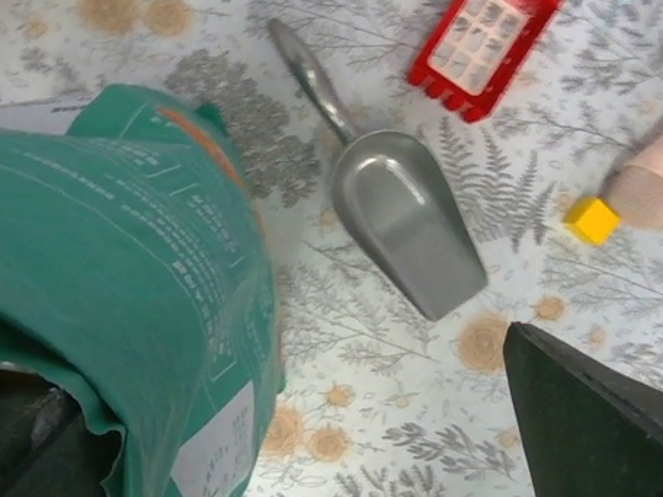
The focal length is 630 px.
If this photo were cut into a left photo and a right photo, which one, right or left, would the yellow cube at pixel (593, 221) mostly be missing from? left
To tow the yellow cube at pixel (593, 221) further from the centre of the photo, which side of it should the rope be tied to, right or left? right
